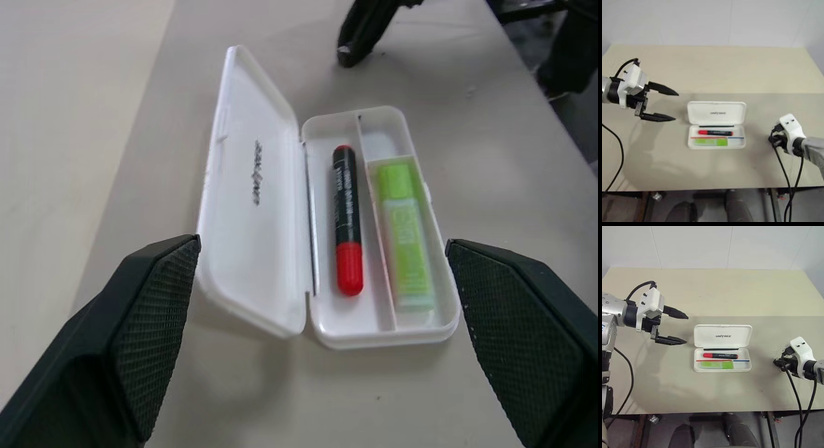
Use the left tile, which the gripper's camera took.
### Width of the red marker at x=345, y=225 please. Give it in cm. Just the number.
1.6

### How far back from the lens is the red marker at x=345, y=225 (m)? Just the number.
0.248

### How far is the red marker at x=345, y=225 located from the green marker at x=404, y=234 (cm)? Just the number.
3.9

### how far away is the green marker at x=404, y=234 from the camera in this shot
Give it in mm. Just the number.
239

